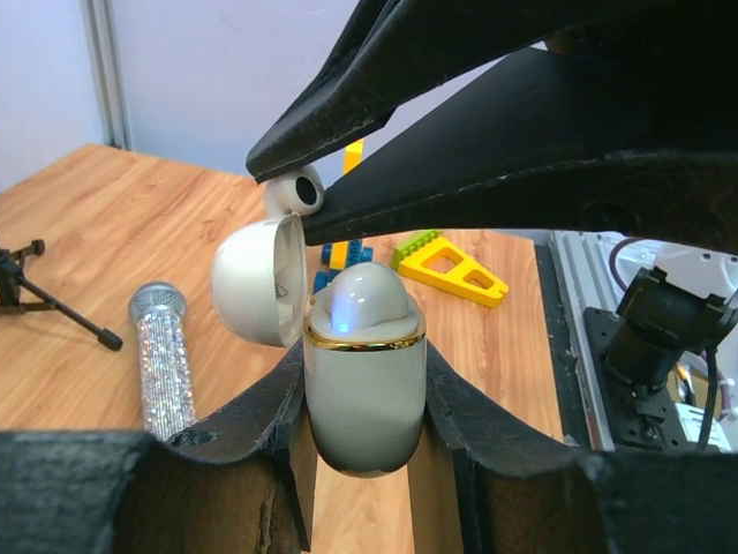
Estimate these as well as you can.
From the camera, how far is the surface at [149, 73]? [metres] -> 0.769 metres
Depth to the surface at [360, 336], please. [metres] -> 0.083 metres
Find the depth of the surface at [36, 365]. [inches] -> 17.2 inches
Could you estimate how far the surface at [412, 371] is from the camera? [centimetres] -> 8.7 centimetres
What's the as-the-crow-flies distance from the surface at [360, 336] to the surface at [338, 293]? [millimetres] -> 10 millimetres
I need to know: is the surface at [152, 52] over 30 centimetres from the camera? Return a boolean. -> true
